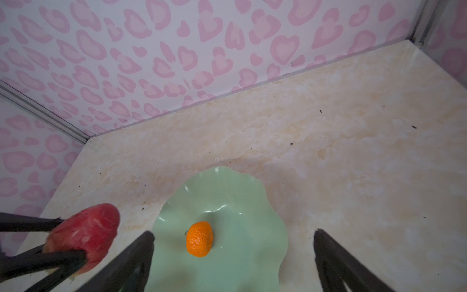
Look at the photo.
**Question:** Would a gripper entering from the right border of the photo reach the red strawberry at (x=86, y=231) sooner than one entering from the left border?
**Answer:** no

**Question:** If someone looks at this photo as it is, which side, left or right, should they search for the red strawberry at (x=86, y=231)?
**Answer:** left

